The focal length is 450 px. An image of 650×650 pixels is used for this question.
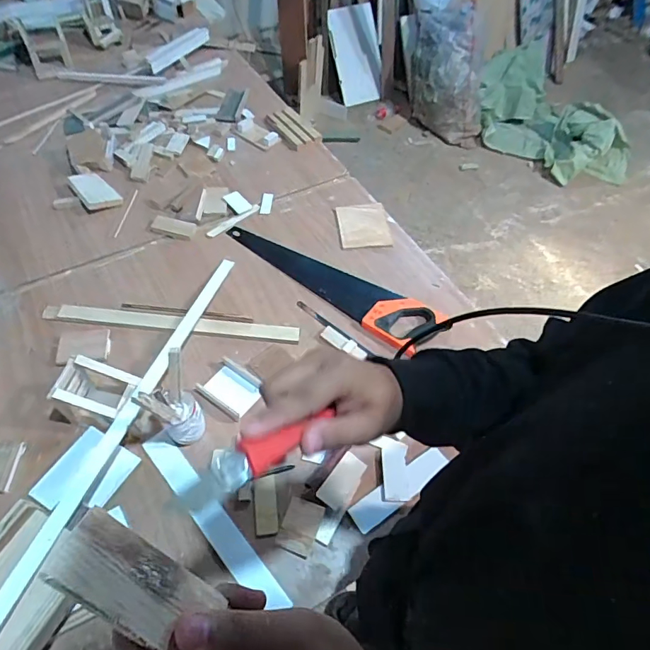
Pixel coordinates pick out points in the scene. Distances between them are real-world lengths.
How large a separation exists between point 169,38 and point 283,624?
1.82 metres

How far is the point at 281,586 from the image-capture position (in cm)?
63.9

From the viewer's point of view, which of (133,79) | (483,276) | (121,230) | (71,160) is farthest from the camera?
(483,276)

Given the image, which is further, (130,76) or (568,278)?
(568,278)

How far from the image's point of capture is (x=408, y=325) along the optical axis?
2.961 ft

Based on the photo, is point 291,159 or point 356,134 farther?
point 356,134

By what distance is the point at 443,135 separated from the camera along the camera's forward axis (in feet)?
8.19

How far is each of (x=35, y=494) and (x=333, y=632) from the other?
640 mm

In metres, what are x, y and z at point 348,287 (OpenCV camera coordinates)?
(0.048, -0.079, 0.946)

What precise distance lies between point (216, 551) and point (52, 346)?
49.3 cm

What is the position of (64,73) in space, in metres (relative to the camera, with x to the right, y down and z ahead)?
(-0.825, -0.793, 1.403)

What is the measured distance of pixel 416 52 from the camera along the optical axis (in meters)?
2.38

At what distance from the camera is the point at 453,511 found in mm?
382

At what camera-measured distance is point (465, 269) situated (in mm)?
1986

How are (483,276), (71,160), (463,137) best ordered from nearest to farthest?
(71,160), (483,276), (463,137)

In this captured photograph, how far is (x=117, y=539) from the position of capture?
20.7 cm

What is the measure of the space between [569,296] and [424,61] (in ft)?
4.56

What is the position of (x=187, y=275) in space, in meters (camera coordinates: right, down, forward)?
(-0.300, -0.108, 0.975)

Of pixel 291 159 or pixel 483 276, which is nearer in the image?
pixel 291 159

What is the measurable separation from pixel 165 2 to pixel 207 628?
206.1 cm

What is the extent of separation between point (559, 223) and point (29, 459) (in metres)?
2.36

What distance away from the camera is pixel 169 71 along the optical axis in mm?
1382

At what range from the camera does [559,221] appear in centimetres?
226.7
